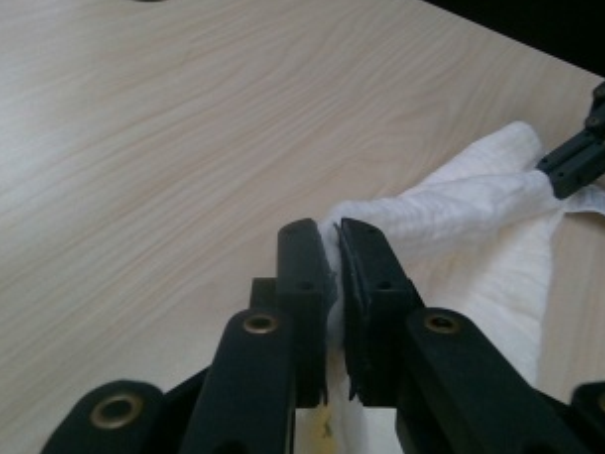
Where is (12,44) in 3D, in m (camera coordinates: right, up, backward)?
(-0.200, 0.126, -0.285)

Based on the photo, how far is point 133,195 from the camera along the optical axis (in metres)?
0.219

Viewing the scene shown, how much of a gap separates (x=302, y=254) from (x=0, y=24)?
1.102 ft

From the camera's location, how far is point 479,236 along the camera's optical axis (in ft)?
0.744

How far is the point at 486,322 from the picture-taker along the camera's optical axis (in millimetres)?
206

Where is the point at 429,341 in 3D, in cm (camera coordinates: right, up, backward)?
(2.0, -1.8, -6.7)

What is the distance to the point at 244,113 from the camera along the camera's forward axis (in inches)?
11.12

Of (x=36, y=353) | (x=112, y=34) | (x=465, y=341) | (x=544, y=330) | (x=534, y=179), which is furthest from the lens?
(x=112, y=34)

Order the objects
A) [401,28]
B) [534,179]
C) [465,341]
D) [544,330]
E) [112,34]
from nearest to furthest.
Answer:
[465,341], [544,330], [534,179], [112,34], [401,28]

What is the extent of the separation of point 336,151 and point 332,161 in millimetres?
10

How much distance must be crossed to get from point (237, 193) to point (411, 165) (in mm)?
118

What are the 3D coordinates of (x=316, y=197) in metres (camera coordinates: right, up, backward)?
(0.008, 0.017, -0.243)

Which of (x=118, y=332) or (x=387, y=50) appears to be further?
(x=387, y=50)

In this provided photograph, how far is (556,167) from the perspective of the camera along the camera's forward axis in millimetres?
265

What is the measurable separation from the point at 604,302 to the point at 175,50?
32.1 cm

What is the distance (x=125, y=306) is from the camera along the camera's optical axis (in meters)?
0.178

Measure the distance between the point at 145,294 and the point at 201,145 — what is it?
10.5 centimetres

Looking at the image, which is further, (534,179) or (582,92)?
(582,92)

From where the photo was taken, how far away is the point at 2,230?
189mm

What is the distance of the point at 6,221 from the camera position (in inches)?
7.60

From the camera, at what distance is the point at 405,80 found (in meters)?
0.357

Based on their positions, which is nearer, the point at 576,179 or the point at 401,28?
the point at 576,179

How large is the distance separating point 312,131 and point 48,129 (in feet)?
0.519
